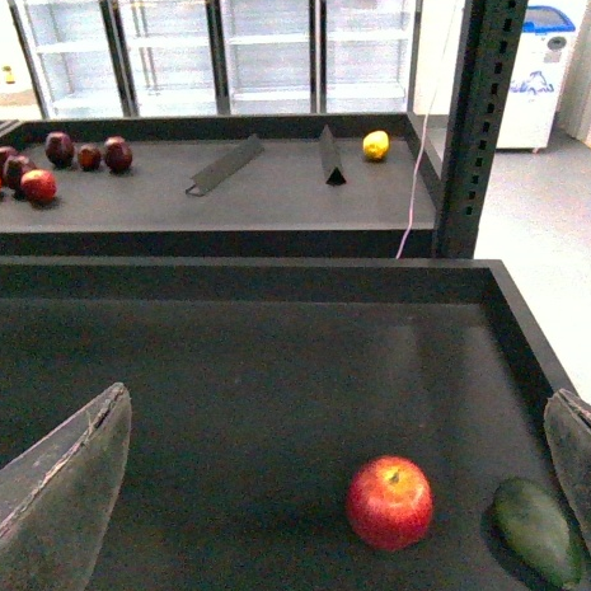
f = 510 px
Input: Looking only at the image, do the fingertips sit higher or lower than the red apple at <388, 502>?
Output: higher
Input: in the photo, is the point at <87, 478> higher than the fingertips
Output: nope
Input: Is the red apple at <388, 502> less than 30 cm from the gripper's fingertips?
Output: nope
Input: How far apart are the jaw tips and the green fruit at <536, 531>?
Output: approx 45.0 cm
